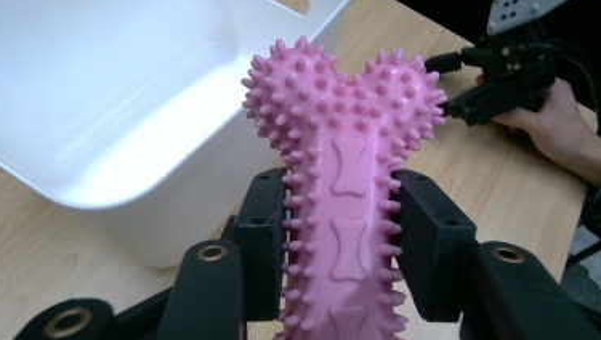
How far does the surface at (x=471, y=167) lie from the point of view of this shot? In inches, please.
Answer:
15.0 in
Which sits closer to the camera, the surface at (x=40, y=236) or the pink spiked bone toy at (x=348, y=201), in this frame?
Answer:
the pink spiked bone toy at (x=348, y=201)
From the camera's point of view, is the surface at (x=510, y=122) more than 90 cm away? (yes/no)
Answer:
no
